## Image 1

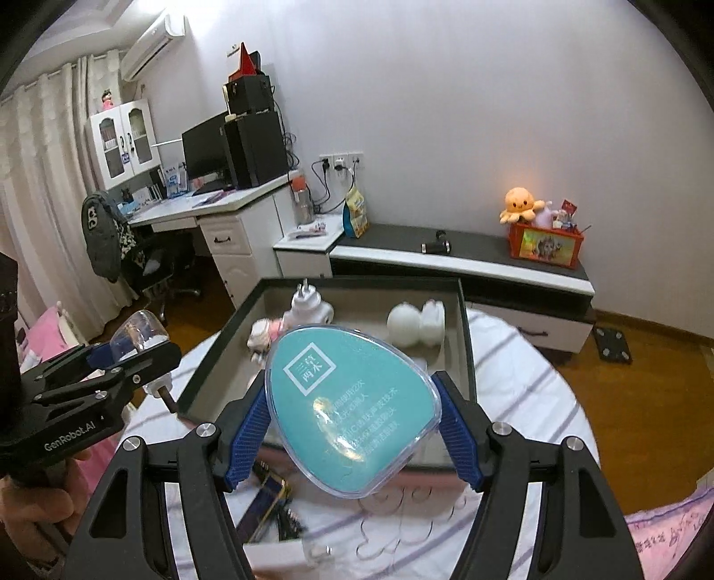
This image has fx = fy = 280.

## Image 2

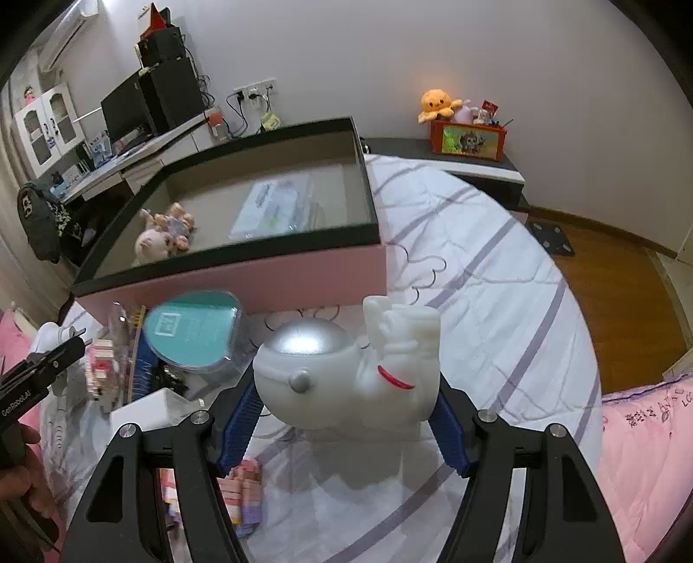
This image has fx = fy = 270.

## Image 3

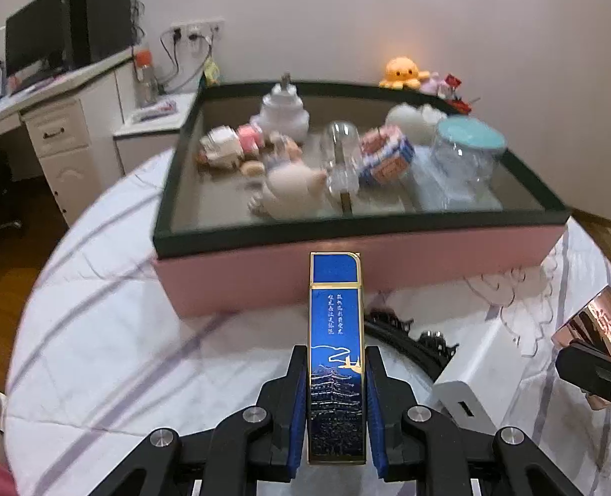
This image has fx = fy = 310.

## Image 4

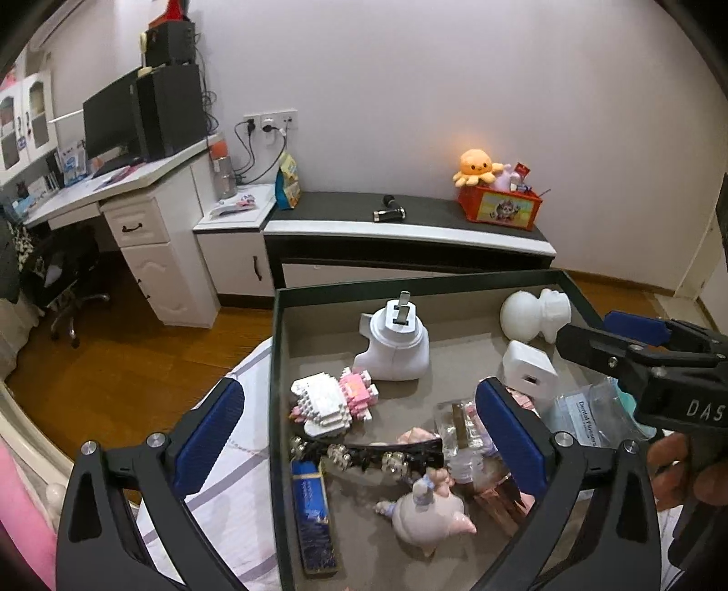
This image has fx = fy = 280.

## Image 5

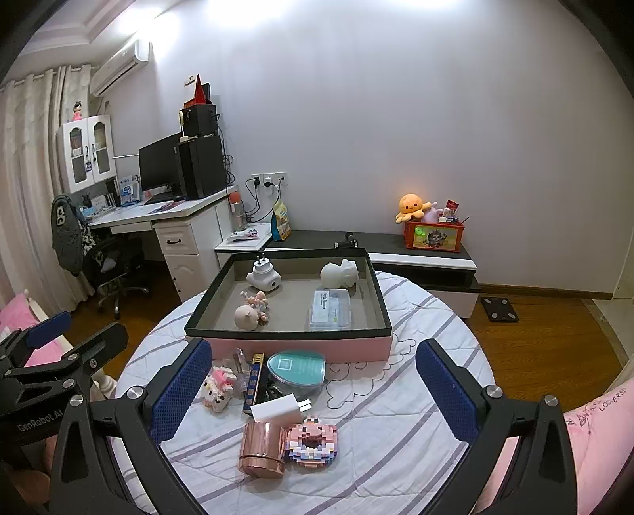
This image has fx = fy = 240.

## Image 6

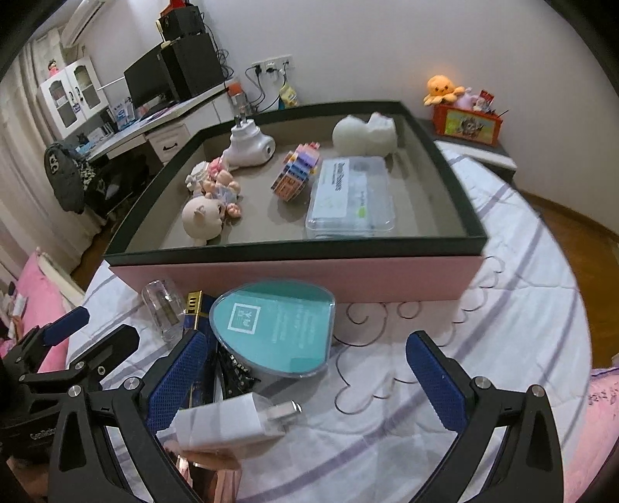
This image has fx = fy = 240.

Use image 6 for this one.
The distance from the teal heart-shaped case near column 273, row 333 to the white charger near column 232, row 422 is 5.0 cm.
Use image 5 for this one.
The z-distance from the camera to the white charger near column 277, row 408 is 22.3 cm.
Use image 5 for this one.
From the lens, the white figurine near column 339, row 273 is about 43.3 cm away.
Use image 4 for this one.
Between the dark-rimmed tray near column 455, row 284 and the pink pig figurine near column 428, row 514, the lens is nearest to the pink pig figurine.
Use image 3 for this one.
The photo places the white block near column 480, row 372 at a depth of 11.3 cm.
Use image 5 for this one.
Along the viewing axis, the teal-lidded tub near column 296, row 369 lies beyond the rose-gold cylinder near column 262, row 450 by 9.5 cm.
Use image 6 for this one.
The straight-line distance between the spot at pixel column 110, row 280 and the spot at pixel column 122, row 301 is 5.1 cm.
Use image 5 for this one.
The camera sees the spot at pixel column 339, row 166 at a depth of 135.1 cm.
